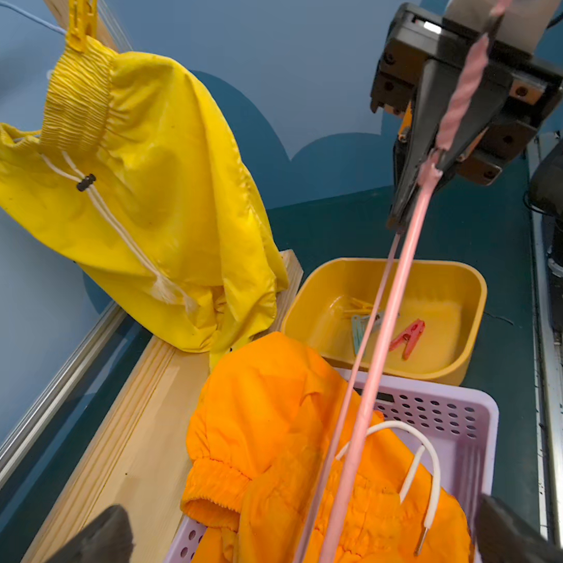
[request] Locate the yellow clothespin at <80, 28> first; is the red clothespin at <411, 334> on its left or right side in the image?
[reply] right
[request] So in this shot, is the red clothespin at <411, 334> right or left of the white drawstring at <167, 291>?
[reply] right
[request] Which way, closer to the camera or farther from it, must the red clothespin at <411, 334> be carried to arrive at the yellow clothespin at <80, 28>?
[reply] closer
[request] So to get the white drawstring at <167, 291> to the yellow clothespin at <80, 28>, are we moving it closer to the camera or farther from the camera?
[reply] closer
